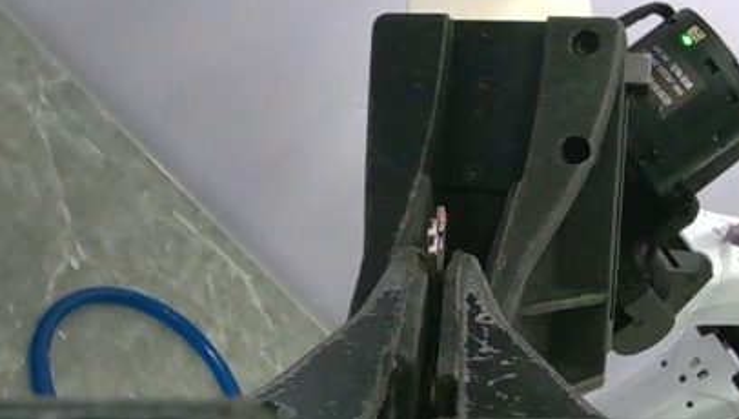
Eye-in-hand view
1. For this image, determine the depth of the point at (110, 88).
Around 89.8 cm.
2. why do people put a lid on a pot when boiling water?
it traps the heat so the water boils faster.
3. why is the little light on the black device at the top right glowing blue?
it's actually glowing green
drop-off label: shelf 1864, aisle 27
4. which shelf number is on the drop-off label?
shelf 1864
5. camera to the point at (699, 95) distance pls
Around 28.2 cm.
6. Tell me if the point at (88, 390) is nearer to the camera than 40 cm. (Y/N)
N.
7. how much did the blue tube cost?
can't tell from the photo
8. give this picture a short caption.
black gripper over a marbled surface
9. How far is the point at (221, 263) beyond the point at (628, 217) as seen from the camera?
Around 48.3 cm.
